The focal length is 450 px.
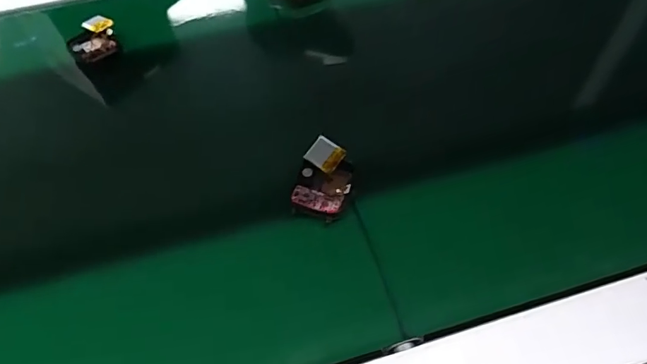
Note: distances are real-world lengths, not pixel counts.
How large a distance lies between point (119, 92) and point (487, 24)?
30.83 inches

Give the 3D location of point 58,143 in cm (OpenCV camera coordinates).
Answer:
(-31.8, -4.6, 54.2)

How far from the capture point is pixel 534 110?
3.311 ft

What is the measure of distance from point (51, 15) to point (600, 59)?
858 mm

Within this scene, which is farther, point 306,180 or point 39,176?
point 39,176

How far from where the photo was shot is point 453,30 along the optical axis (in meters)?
1.056

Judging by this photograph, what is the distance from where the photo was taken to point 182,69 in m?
0.616

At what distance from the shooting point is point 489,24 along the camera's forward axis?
992mm

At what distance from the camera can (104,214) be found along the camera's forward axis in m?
0.568

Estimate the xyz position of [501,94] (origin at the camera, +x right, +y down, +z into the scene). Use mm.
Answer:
(417, -205, 1056)

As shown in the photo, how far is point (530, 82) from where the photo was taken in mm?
991

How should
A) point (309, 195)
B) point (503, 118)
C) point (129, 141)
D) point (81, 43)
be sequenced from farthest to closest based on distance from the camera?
point (503, 118) → point (129, 141) → point (81, 43) → point (309, 195)

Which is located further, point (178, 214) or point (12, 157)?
point (178, 214)

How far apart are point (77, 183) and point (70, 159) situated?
3.0 centimetres

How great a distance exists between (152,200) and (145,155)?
0.197 feet

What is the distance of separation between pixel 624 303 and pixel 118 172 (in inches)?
21.42

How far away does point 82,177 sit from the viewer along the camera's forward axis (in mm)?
556

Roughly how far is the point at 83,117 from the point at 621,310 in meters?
0.571

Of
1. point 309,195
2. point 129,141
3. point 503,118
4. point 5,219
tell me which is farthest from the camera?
point 503,118

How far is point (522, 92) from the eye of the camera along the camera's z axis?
1.023 m

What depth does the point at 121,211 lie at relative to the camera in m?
0.578

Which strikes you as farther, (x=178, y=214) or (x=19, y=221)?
(x=178, y=214)

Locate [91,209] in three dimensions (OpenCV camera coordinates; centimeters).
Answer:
(-28.8, 3.5, 56.0)
